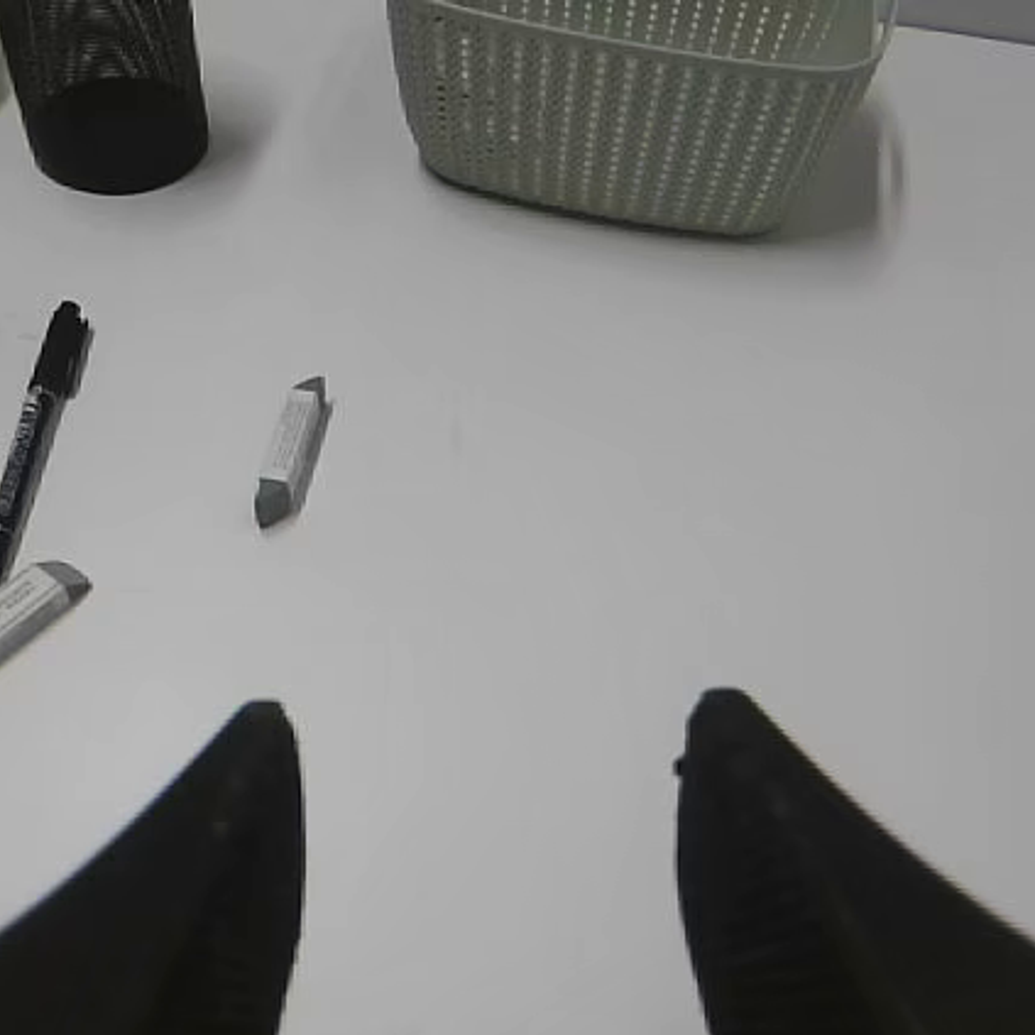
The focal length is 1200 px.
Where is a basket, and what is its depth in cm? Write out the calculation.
Location: (688, 116)
Edge pixels: (407, 117), (842, 117)
Span in pixels = 842 - 407 = 435 px
Actual span ≈ 17.5 cm
Distance = focal length * actual span / span in pixels = 1200 * 17.5 / 435 = 48.3 cm
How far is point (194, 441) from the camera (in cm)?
42.3
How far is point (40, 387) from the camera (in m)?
0.423
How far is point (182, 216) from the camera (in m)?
0.496
